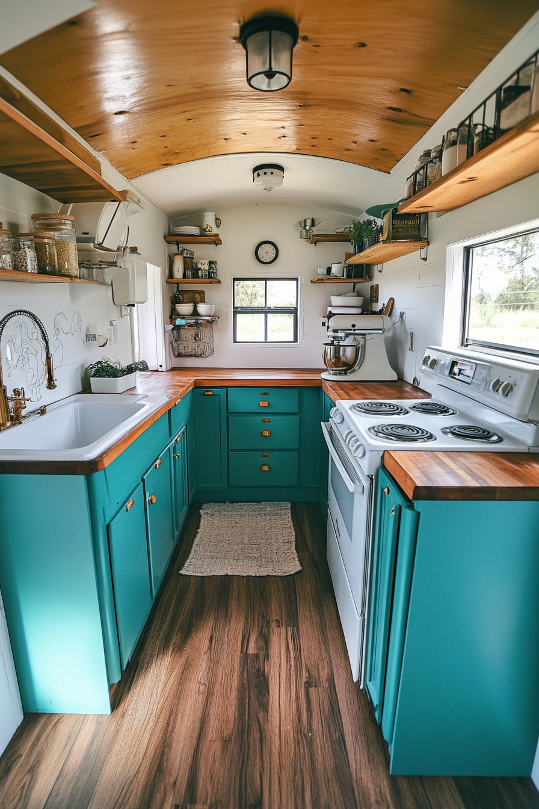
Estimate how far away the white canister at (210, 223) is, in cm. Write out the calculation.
Endpoints: (207, 212), (209, 235)
Actual size ~ 19.3 cm
Apparent size = sqrt((209 - 207)**2 + (235 - 212)**2) = 23 px
Focal length ~ 450 px
Distance = focal length * actual size / apparent size = 450 * 19.3 / 23 = 377.6 cm
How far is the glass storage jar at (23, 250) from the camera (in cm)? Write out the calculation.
Endpoints: (25, 233), (25, 272)
Actual size ~ 14.4 cm
Apparent size = 272 - 233 = 39 px
Distance = focal length * actual size / apparent size = 450 * 14.4 / 39 = 166.2 cm
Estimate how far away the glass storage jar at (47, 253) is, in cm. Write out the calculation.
Endpoints: (43, 231), (48, 275)
Actual size ~ 17.5 cm
Apparent size = sqrt((48 - 43)**2 + (275 - 231)**2) = 44 px
Distance = focal length * actual size / apparent size = 450 * 17.5 / 44 = 179.0 cm
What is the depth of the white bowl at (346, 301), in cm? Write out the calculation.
Endpoints: (330, 299), (363, 300)
Actual size ~ 27.7 cm
Apparent size = sqrt((363 - 330)**2 + (300 - 299)**2) = 33 px
Distance = focal length * actual size / apparent size = 450 * 27.7 / 33 = 377.7 cm
